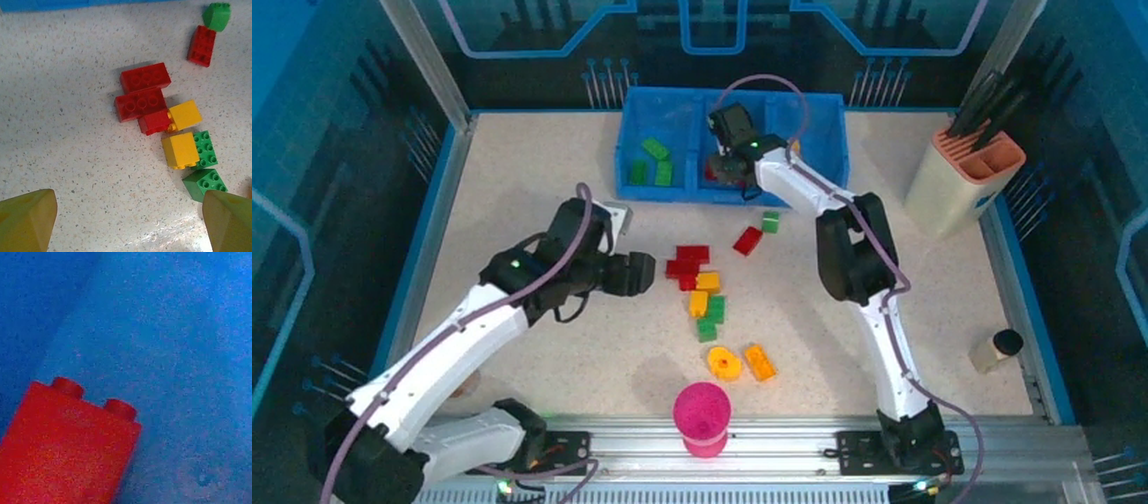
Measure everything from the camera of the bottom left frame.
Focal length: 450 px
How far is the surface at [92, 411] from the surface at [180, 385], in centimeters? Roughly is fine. It comes to 5 cm.
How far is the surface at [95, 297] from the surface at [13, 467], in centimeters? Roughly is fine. It comes to 7 cm.
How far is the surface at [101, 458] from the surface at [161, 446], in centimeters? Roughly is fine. It comes to 4 cm.
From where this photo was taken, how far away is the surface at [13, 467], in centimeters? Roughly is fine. 11 cm from the camera.
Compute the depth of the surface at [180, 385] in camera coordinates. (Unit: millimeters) Around 156 mm.
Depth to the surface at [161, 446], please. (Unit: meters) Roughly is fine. It's about 0.15 m away.
